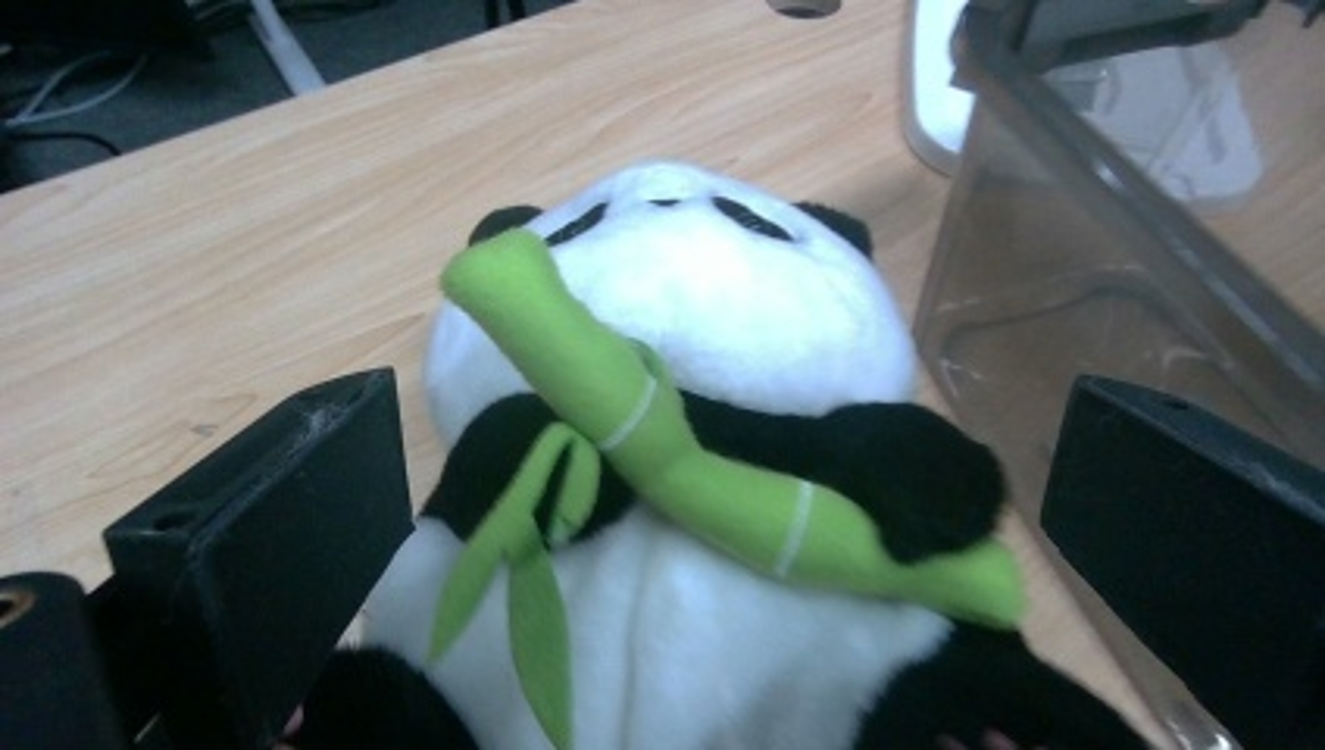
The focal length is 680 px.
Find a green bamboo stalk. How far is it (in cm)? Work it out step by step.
Position in the image: (689, 470)
Opposite edges: (446, 273), (969, 620)
Size in the image = √((969 − 446)² + (620 − 273)²) = 628 px
Real size ≈ 11.4 cm
Distance from the camera = focal length × real size / size in the image = 680 × 11.4 / 628 = 12.3 cm
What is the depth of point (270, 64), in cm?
153.8
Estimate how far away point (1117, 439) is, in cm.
7.5
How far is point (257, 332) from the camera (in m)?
0.29
